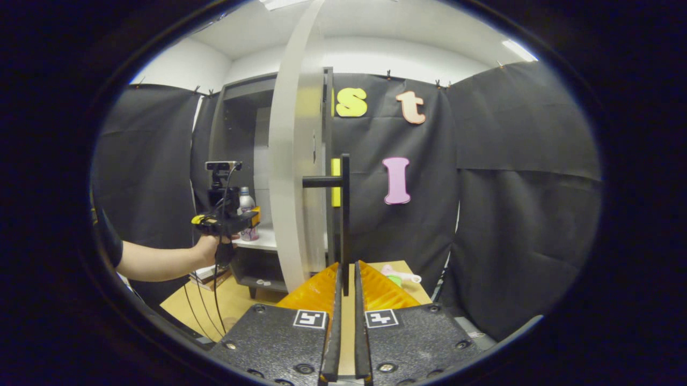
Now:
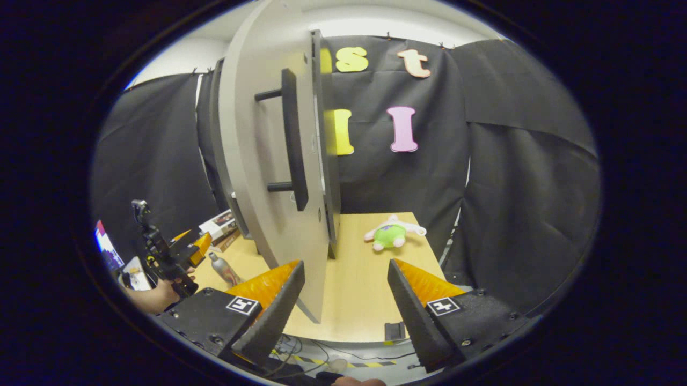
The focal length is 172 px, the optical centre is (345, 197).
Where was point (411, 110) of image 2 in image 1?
[405, 161]
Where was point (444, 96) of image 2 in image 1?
[437, 144]
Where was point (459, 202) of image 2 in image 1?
[449, 246]
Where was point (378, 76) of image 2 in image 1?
[375, 123]
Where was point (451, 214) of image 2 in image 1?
[441, 258]
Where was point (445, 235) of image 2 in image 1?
[436, 276]
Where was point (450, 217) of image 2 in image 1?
[440, 260]
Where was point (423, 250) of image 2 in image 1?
[418, 294]
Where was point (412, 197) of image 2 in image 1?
[404, 246]
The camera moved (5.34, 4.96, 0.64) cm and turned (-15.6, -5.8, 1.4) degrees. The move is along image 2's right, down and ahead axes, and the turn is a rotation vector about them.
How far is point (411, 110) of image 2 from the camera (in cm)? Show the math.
Match in image 1: (405, 161)
Lens distortion: too large to triangulate
Depth ≈ 65.6 cm
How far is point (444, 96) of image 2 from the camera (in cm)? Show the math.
Match in image 1: (437, 144)
Lens distortion: too large to triangulate
Depth ≈ 58.4 cm
